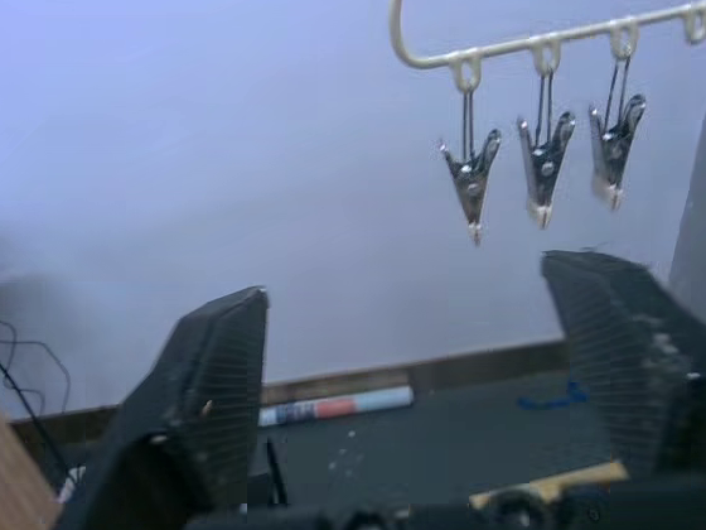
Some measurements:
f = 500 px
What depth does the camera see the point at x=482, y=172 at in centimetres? 23.1
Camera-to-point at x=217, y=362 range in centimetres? 7.9
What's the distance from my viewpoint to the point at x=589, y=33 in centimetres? 19.8
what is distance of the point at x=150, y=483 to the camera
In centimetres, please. 7.5
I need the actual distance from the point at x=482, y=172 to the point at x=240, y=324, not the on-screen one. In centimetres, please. 17.1
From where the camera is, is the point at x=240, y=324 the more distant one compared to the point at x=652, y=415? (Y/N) Y
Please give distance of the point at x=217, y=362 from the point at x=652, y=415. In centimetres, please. 6.6
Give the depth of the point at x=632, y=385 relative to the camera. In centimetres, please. 7.3
